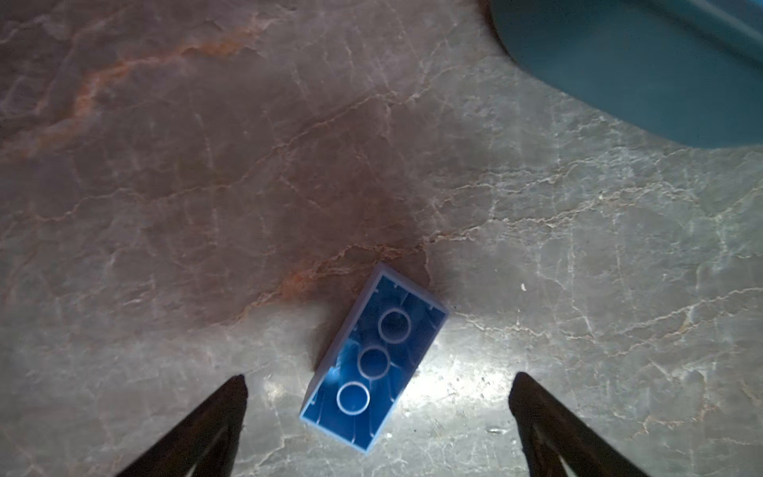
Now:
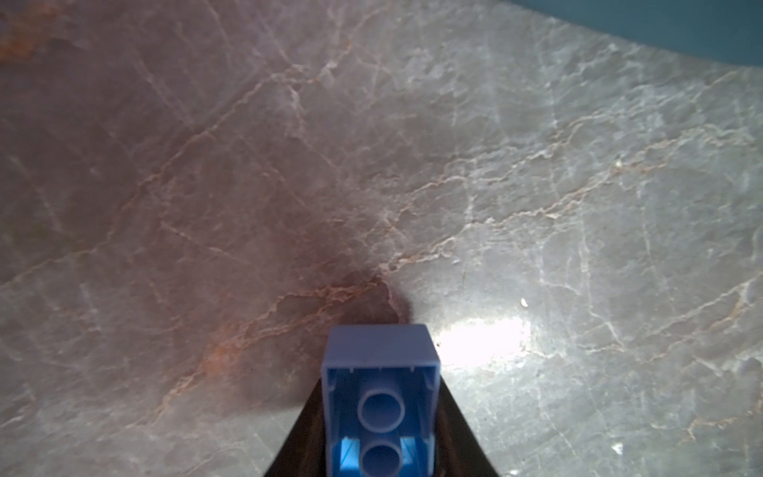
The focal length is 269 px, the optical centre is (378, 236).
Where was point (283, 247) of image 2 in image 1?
[359, 210]
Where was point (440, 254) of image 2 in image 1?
[467, 237]
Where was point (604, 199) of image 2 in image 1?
[588, 220]
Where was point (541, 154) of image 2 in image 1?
[547, 180]
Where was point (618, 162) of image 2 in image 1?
[600, 196]
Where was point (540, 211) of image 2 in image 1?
[542, 220]
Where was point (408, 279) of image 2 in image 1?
[441, 251]
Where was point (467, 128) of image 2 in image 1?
[499, 153]
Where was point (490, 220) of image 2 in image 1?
[506, 219]
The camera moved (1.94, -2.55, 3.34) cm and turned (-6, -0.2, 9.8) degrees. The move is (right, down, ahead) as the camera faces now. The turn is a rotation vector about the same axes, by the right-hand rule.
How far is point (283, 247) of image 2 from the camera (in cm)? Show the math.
In image 1: (359, 210)
Lens distortion: small
Corrected for the turn = (359, 210) rotated by (6, 0.2, -9.8) degrees = (353, 185)
Parallax in x = 353 - 283 = 70 px
Pixels from centre = 353 - 378 = -25 px
Depth = (focal length * move right - pixels from centre * move ahead) / parallax = (269 * 1.94 - (-25) * 3.34) / 70 = (521.86 - (-83.5)) / 70 = 605.36 / 70 = 8.6 cm
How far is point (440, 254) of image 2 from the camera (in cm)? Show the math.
In image 1: (467, 237)
Lens distortion: small
Corrected for the turn = (467, 237) rotated by (6, 0.2, -9.8) degrees = (465, 193)
Parallax in y = 193 - 254 = -61 px
Pixels from centre = 193 - 236 = -43 px
Depth = (focal length * move down - pixels from centre * move ahead) / parallax = (269 * (-2.55) - (-43) * 3.34) / (-61) = (-685.95 - (-143.62)) / (-61) = -542.33 / (-61) = 8.9 cm
